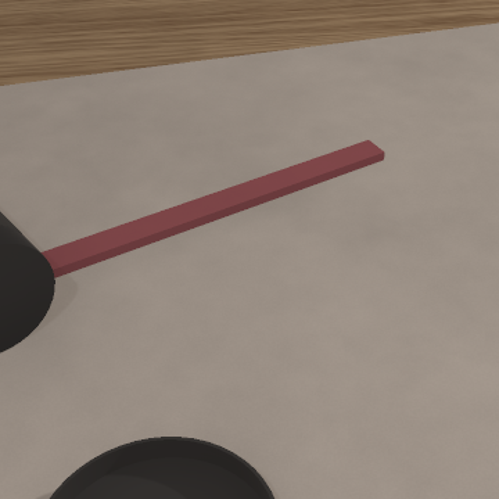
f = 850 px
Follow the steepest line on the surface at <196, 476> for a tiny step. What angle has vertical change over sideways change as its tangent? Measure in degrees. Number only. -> 0
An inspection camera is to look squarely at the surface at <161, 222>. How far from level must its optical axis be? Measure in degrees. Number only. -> 89
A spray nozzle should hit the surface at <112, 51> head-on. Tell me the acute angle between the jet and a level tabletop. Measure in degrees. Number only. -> 90
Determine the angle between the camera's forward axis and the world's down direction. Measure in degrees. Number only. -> 51
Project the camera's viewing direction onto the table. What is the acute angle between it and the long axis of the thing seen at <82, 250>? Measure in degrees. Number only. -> 63
